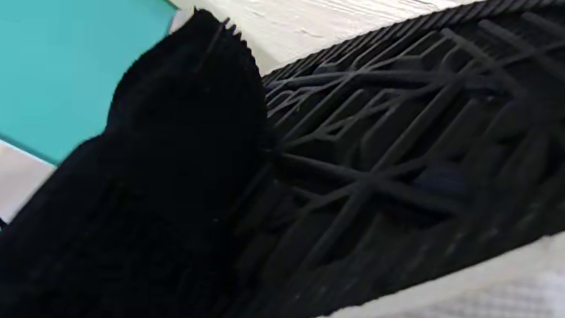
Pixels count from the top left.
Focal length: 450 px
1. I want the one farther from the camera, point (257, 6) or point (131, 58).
It would be point (131, 58).
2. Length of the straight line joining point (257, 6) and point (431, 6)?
Best guess: 13.7 cm.
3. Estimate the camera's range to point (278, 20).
Depth: 28.2 cm.
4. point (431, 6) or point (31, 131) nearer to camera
The closer one is point (431, 6).
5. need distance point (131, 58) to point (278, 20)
About 12.8 cm.
